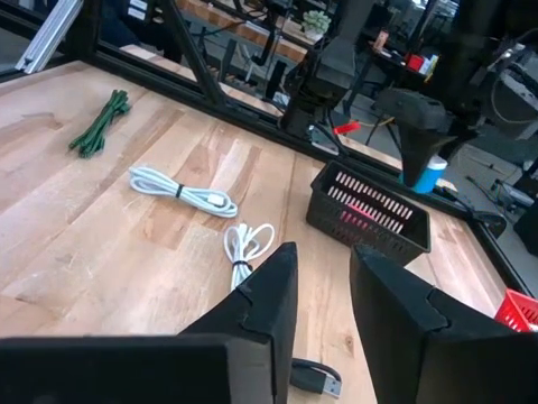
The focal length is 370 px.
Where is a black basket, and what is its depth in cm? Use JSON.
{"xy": [359, 212], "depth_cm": 42.1}
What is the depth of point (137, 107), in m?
0.518
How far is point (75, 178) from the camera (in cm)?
35.0
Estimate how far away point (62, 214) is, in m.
0.308
